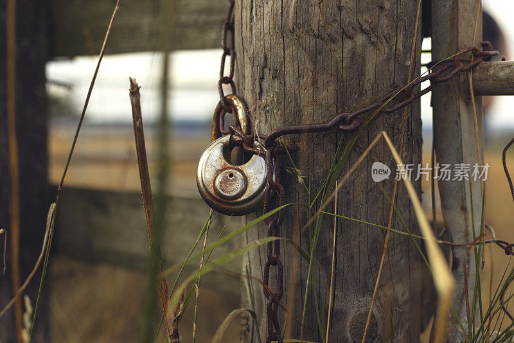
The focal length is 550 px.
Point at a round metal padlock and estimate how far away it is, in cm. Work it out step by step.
Position in the image: (230, 180)
Opposite edges: (203, 153), (258, 207)
Span in pixels = sqrt((258 - 203)**2 + (207 - 153)**2) = 77 px
Real span ~ 7.7 cm
Distance = focal length * real span / span in pixels = 550 * 7.7 / 77 = 55.0 cm
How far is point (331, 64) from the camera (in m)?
0.530
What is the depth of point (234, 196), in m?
0.542
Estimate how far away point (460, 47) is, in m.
0.585
